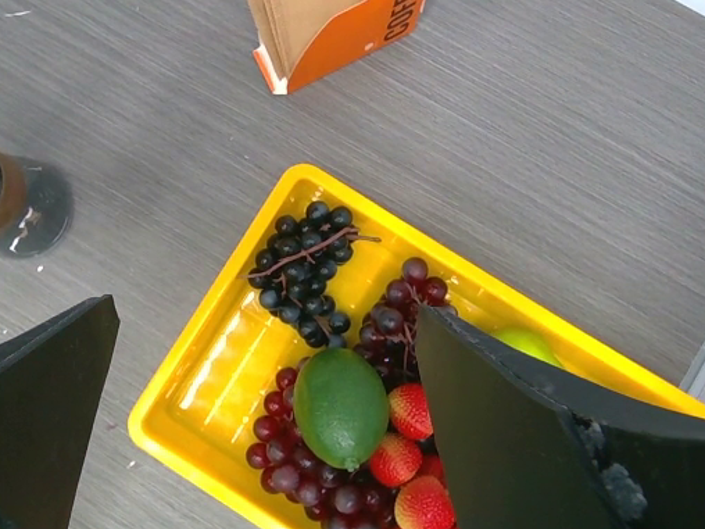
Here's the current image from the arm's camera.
To grasp the green fruit at pixel (340, 403), the gripper must open about 7 centimeters.
The depth of the green fruit at pixel (340, 403) is 35 centimeters.
Measured point to point, the green fruit at pixel (340, 403) and the fruit tray at pixel (192, 420) are 16 centimeters apart.
